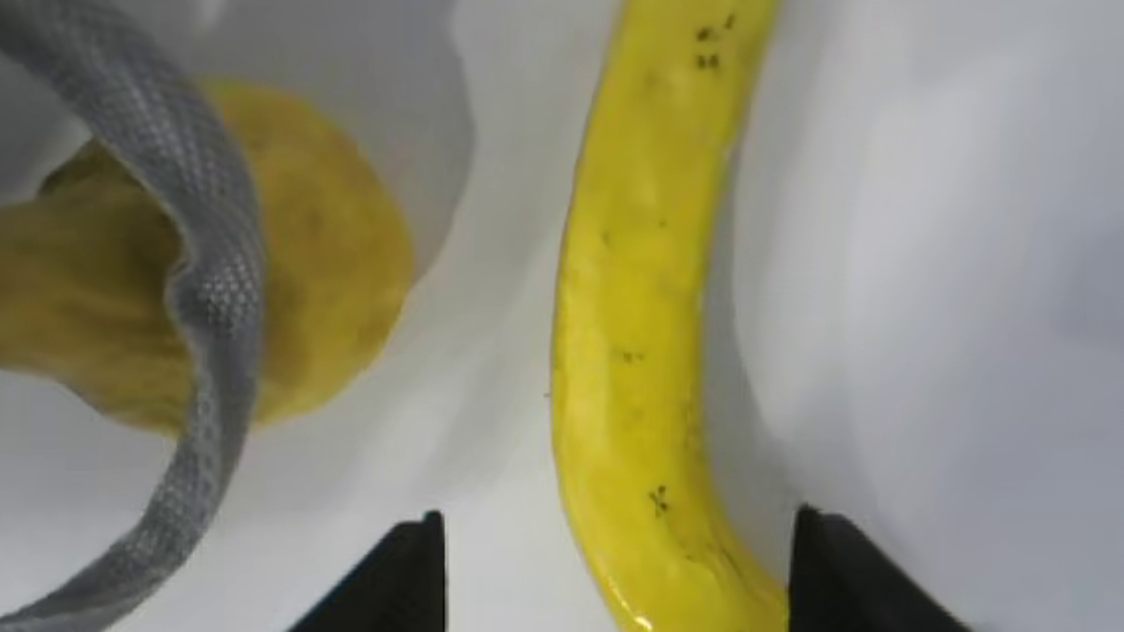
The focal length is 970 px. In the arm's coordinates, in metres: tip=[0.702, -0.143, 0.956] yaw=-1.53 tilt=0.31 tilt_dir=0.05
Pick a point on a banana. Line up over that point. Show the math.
Banana: pixel (658, 358)
Spot straight below the gripper: (606, 438)
Gap right in the image ≈ 0.012 m
Gap up in the image ≈ 0.018 m
Image right, in the arm's axes = (cos(yaw), sin(yaw)) = (cos(-1.53), sin(-1.53)) = (0.041, -0.999)
Image up, in the arm's axes = (-sin(yaw), cos(yaw)) = (0.999, 0.041)
Move = gap right × image right + gap up × image up = 0.012 × (0.041, -0.999) + 0.018 × (0.999, 0.041) = (0.018, -0.011) m
Target = tip + move = (0.702, -0.143) + (0.018, -0.011) = (0.720, -0.154) m
Distance to move = √(0.018² + (-0.011)²) = 0.021 m
Already lined up (within 0.02 m)? 0.021 ≥ 0.02, so no
